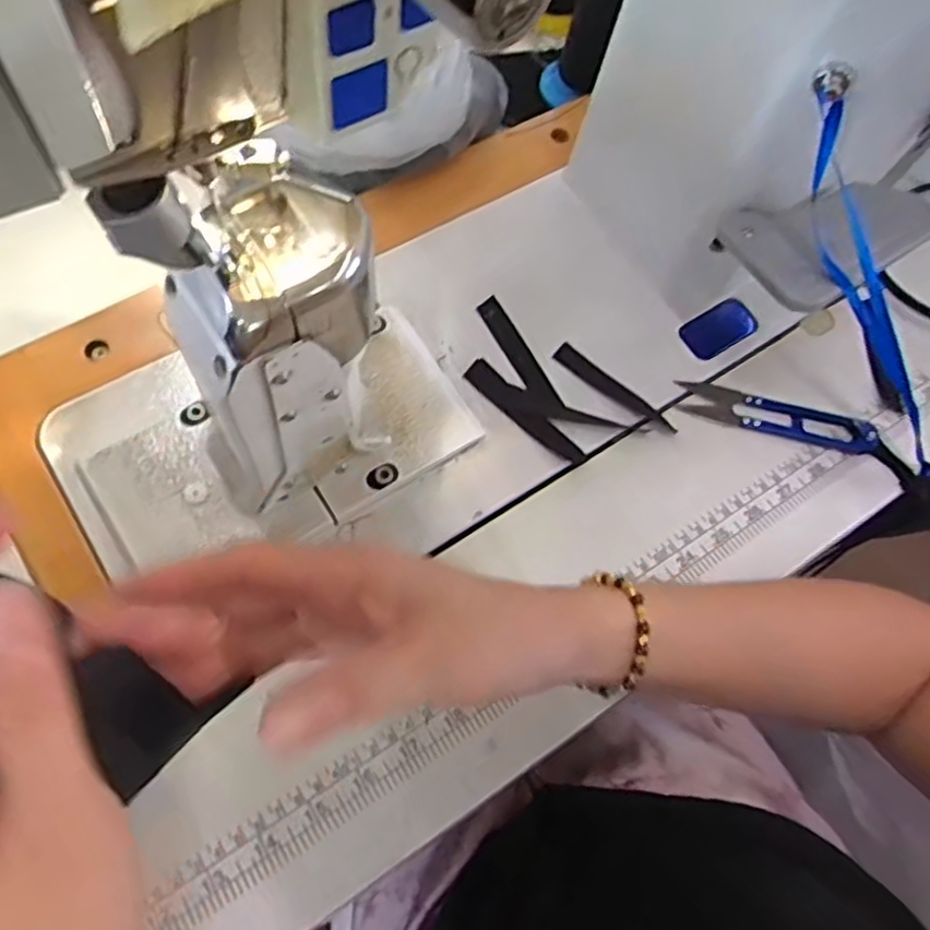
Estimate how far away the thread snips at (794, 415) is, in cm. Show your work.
Opposite edges: (677, 384), (878, 434)
Physical span: about 12.7 cm
Apparent span = sqrt((878 - 677)^2 + (434 - 384)^2) = 207 px
Focal length: about 730 px
Distance = focal length * physical span / apparent span = 730 * 12.7 / 207 = 44.8 cm
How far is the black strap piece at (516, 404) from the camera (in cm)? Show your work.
Opposite edges: (471, 364), (582, 461)
Physical span: about 8.7 cm
Apparent span = sqrt((582 - 471)^2 + (461 - 364)^2) = 147 px
Distance = focal length * physical span / apparent span = 730 * 8.7 / 147 = 43.2 cm
